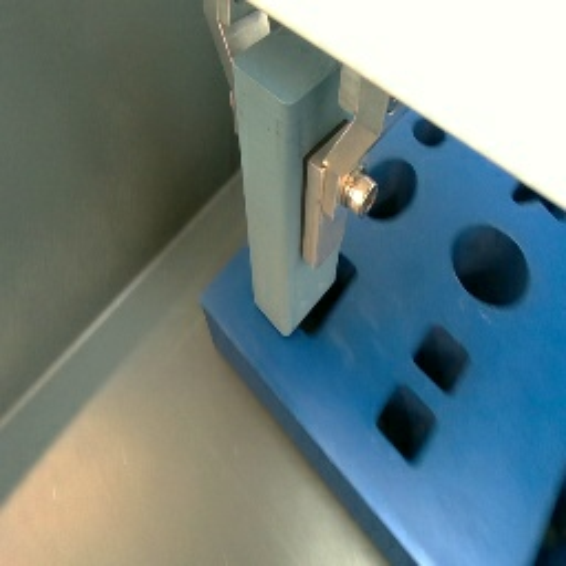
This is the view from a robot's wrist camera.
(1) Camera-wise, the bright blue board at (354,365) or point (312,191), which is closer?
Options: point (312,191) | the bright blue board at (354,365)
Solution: point (312,191)
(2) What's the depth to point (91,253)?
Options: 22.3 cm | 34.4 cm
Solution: 22.3 cm
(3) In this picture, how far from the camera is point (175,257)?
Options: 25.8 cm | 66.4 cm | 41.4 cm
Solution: 25.8 cm
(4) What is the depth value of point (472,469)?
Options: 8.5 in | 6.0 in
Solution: 6.0 in
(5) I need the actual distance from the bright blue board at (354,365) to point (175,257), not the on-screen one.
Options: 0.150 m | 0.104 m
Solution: 0.150 m
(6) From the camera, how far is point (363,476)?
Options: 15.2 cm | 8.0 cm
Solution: 15.2 cm
